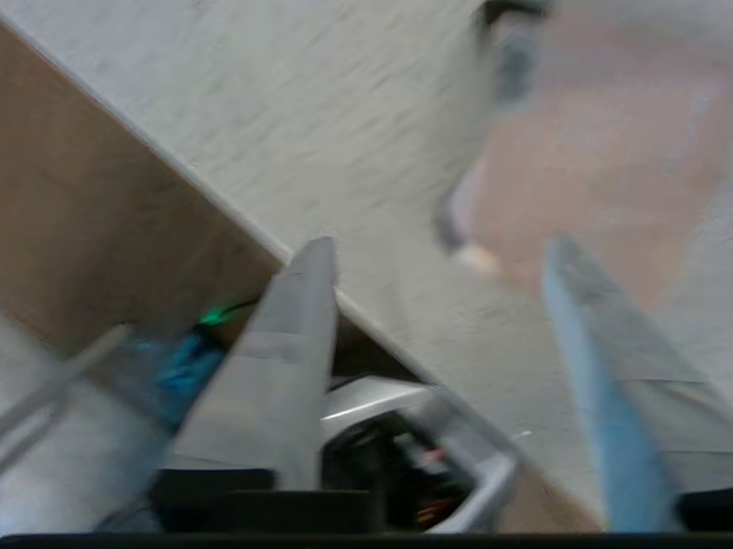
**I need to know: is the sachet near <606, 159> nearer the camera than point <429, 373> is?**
Yes

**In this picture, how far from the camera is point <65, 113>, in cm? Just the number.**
106.7

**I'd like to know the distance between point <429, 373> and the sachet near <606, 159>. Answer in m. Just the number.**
0.118

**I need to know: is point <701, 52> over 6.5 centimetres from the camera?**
Yes

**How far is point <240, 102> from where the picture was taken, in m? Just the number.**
0.192

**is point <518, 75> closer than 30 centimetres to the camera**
Yes

